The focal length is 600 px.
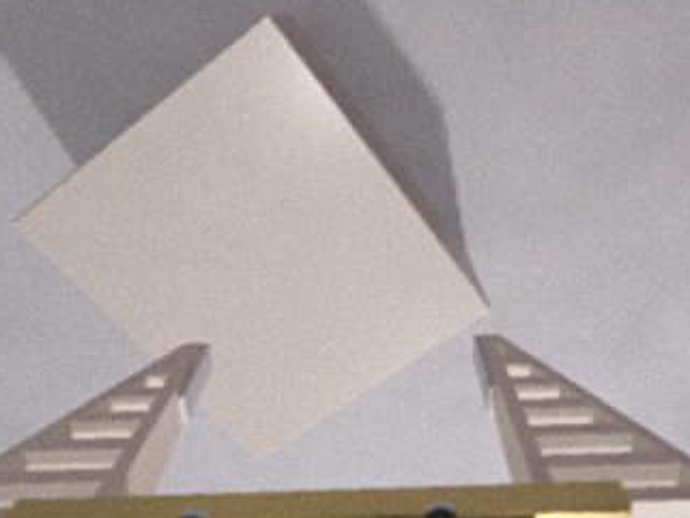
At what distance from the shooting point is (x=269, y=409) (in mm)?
235

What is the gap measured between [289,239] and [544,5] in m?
0.137

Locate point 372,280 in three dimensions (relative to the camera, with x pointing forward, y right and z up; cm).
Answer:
(21.2, 1.0, -0.8)

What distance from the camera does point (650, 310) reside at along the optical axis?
0.909 ft

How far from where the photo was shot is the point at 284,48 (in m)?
0.183

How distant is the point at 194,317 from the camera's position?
22.0cm

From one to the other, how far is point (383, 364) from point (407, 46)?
0.126m

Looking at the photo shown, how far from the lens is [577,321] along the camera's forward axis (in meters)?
0.280

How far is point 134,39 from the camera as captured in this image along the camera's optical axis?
23.7 centimetres

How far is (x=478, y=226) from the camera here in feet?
0.863

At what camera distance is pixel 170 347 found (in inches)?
8.86

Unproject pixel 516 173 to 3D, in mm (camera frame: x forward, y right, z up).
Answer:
(253, 75, 37)
